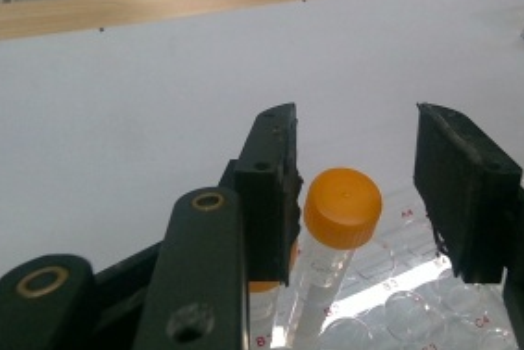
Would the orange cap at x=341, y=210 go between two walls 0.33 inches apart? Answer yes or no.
no
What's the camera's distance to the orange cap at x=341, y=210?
11 centimeters
